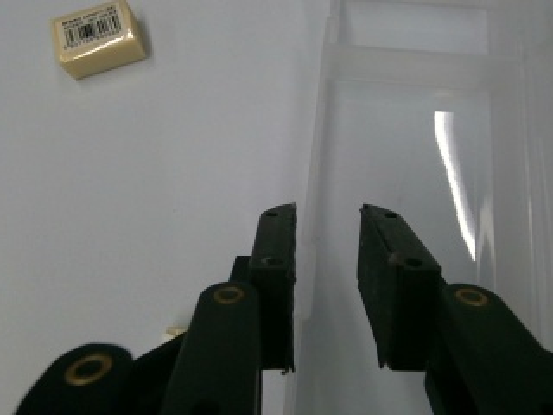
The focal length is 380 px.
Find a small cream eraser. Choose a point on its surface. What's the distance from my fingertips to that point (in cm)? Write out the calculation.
Where the fingertips would meet: at (319, 229), depth ≈ 11.2 cm
Small cream eraser: at (95, 33), depth ≈ 15.2 cm
Forward = object depth − fingertip depth = 15.2 − 11.2 = 4.0 cm
Right of the fingertips ≈ -8.8 cm
Down from the fingertips ≈ -7.7 cm
Distance = √(forward² + right² + down²) = √(4.0² + (-8.8)² + (-7.7)²) = 12.4 cm
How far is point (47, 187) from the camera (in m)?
0.15
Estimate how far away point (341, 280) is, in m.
0.13
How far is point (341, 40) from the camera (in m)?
0.16
